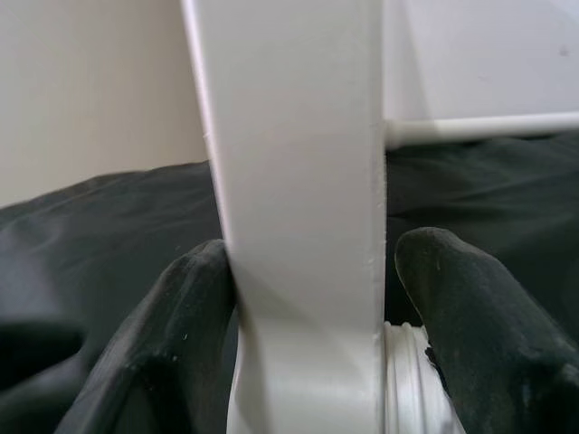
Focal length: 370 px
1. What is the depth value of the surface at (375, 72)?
It's 69 millimeters away.
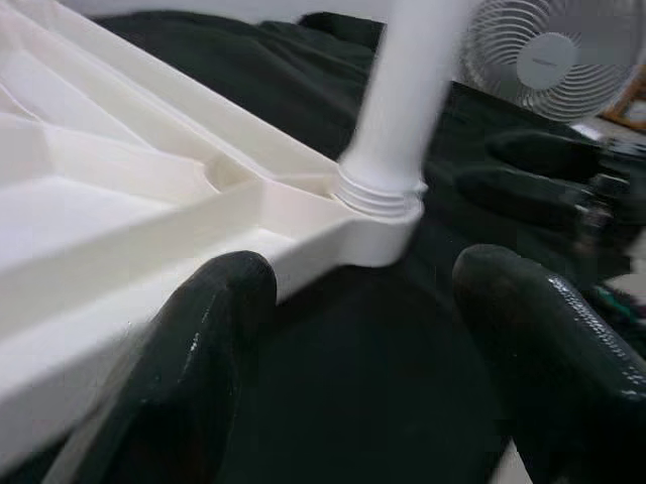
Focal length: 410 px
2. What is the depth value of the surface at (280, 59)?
It's 478 millimeters away.
